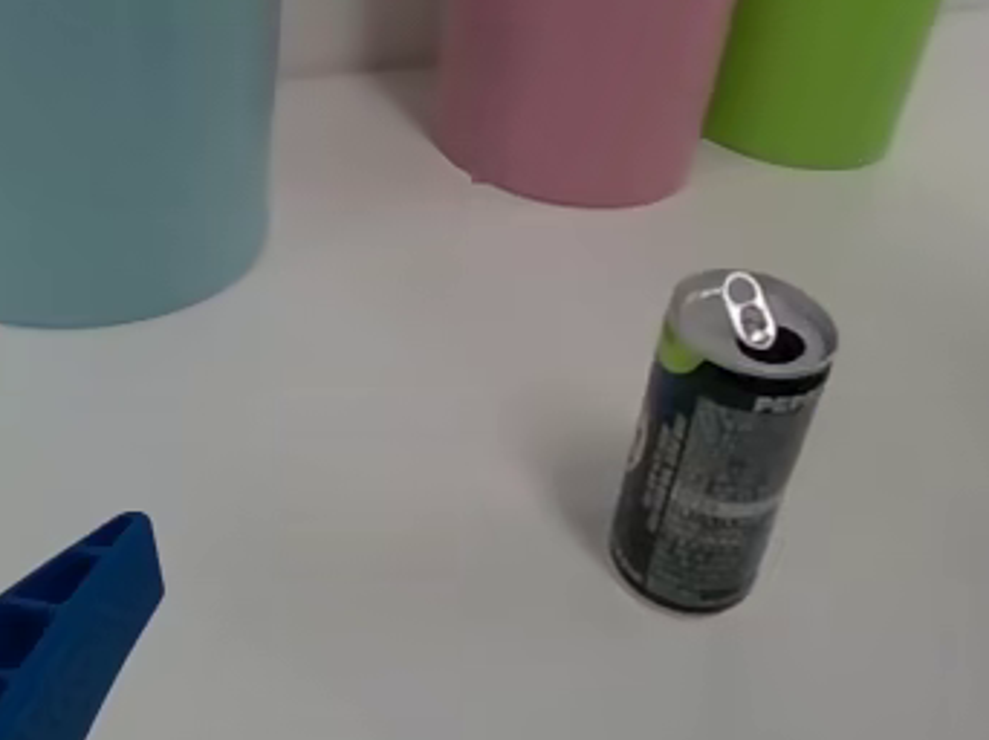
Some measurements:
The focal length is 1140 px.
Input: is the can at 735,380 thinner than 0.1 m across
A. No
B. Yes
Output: B
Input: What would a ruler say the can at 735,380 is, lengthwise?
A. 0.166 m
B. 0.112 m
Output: B
